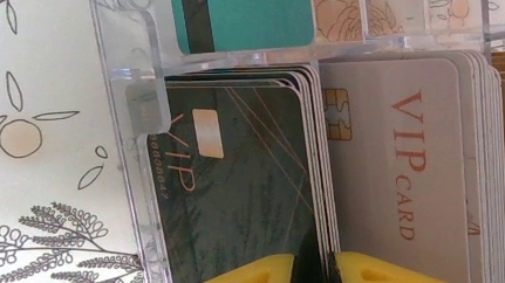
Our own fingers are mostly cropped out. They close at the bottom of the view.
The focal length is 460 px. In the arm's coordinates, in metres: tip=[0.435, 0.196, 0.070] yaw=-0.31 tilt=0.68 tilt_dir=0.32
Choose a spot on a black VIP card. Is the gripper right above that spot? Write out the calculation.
Black VIP card: pixel (230, 165)
Where the gripper would land: (316, 274)
Gap right in the image ≈ -0.012 m
Gap up in the image ≈ 0.022 m
Image right, in the arm's axes = (cos(yaw), sin(yaw)) = (cos(-0.31), sin(-0.31)) = (0.952, -0.305)
Image up, in the arm's axes = (-sin(yaw), cos(yaw)) = (0.305, 0.952)
Move = gap right × image right + gap up × image up = -0.012 × (0.952, -0.305) + 0.022 × (0.305, 0.952) = (-0.005, 0.025) m
Target = tip + move = (0.435, 0.196) + (-0.005, 0.025) = (0.430, 0.221) m
Distance to move = √((-0.005)² + 0.025²) = 0.025 m
Lined up (within 0.02 m)? 0.025 ≥ 0.02, so no
